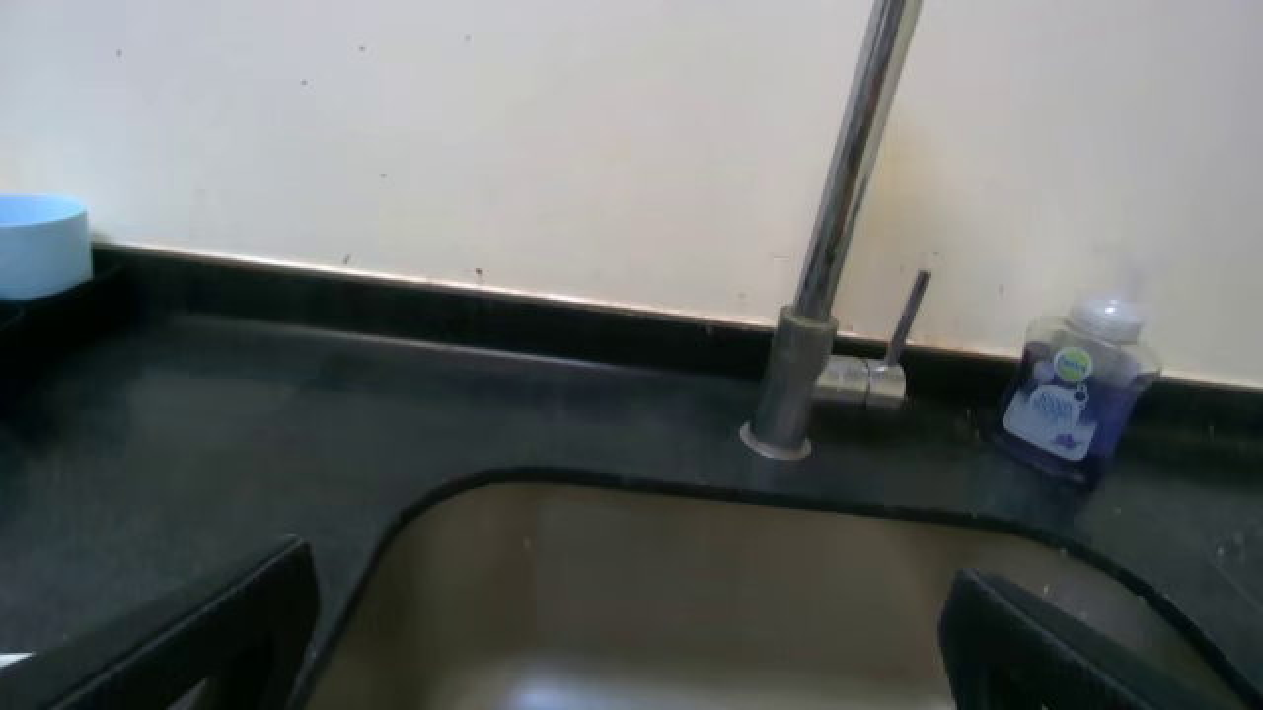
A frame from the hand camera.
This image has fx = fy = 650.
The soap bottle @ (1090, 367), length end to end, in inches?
Around 5.0 in.
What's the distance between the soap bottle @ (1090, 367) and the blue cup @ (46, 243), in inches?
Around 27.0 in.
